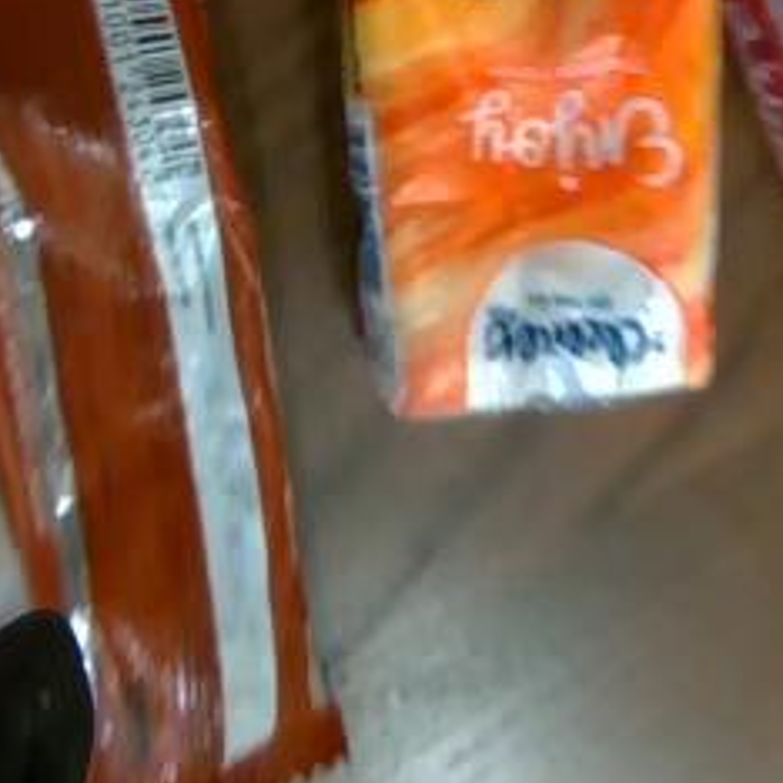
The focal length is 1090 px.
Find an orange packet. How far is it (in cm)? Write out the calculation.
Location: (530, 5)
Endpoints: (353, 162), (717, 146)
Size in pixels = √((717 − 353)² + (162 − 146)²) = 364 px
Actual size ≈ 5.2 cm
Distance from the camera = focal length × actual size / size in pixels = 1090 × 5.2 / 364 = 15.6 cm
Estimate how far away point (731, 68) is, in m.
0.192
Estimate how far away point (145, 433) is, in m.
0.152
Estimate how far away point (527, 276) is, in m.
0.159
